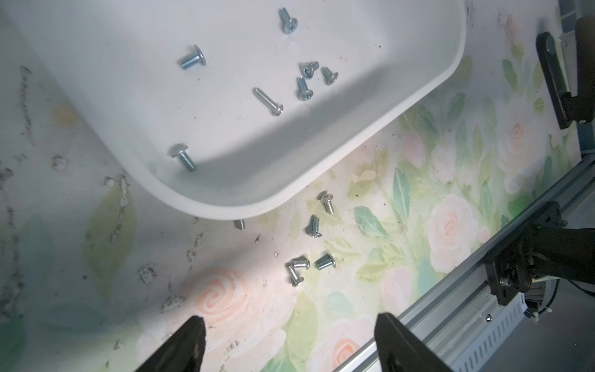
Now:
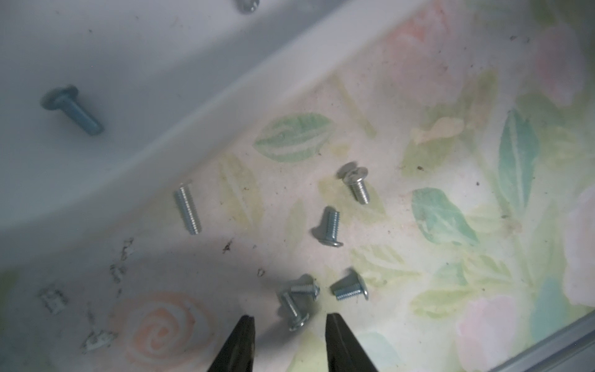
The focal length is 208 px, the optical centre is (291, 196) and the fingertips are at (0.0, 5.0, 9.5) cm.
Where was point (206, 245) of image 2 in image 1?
[245, 237]
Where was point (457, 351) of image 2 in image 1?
[383, 302]
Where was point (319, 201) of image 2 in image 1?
[307, 212]
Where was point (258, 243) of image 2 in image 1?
[275, 236]
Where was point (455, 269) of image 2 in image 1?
[378, 252]
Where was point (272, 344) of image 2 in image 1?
[281, 301]
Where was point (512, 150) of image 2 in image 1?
[399, 188]
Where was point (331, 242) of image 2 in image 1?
[315, 235]
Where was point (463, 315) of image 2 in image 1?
[384, 279]
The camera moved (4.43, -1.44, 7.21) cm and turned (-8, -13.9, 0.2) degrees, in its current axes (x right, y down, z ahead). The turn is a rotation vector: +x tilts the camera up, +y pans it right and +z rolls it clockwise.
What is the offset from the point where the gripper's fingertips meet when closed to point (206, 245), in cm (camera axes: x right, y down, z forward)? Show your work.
Same point in image 1: (245, 237)
Lens distortion: small
With the camera's turn undone = (245, 237) rotated by (8, 13.9, -0.2) degrees = (297, 207)
Parallax in x = 297 − 206 = 91 px
Pixels from centre = 297 − 291 = 6 px
Depth = (focal length × move right − pixels from centre × move ahead) ÷ parallax = (208 × 4.43 − 6 × 7.21) ÷ 91 = (921.44 − 43.26) ÷ 91 = 878.18 ÷ 91 = 9.7 cm
Right of the camera ≈ -4.0 cm
Down from the camera ≈ 2.1 cm
From the fingertips = (right, down, depth) − fingertips = (-4.0, 2.1, 9.7) − (0.0, 5.0, 9.5) = (-4.0, -2.9, 0.2) cm
Would the fingertips close on that exact spot? no
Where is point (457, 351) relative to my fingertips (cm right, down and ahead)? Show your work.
Same point in image 1: (383, 302)
Lens distortion: small
With the camera's turn undone = (383, 302) rotated by (8, 13.9, -0.2) degrees = (444, 280)
Parallax in y = 280 − 351 = -71 px
Pixels from centre = 280 − 196 = 84 px
Depth = (focal length × move down − pixels from centre × move ahead) ÷ parallax = (208 × (-1.44) − 84 × 7.21) ÷ (-71) = (-299.52 − 605.64) ÷ (-71) = -905.16 ÷ (-71) = 12.7 cm
Right of the camera ≈ 10.2 cm
Down from the camera ≈ 8.8 cm
From the fingertips = (right, down, depth) − fingertips = (10.2, 8.8, 12.7) − (0.0, 5.0, 9.5) = (10.2, 3.8, 3.2) cm
Would the fingertips close on that exact spot? no
